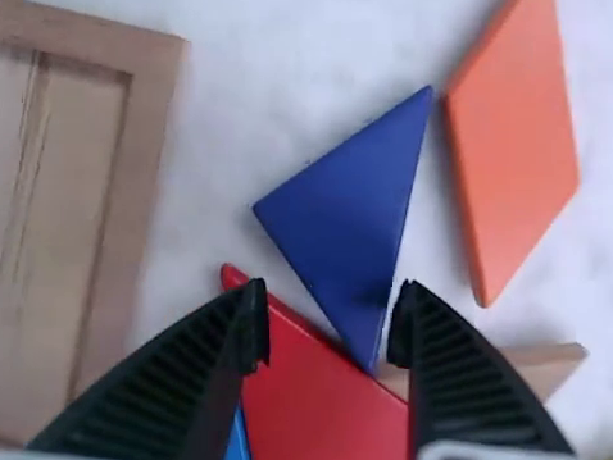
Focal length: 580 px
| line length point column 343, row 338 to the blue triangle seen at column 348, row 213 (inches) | 1 |
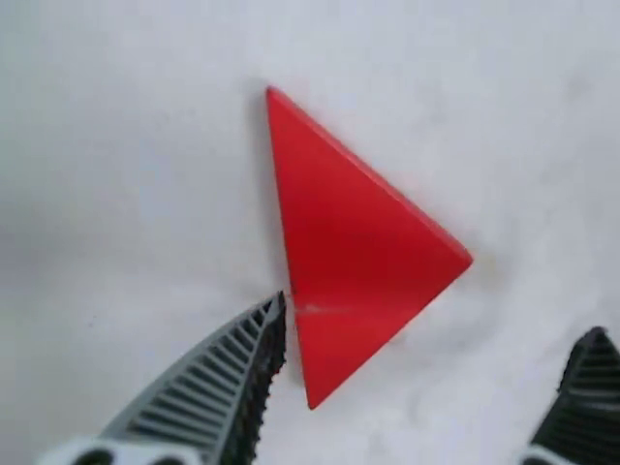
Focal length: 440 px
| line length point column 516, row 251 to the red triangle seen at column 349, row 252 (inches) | 2 |
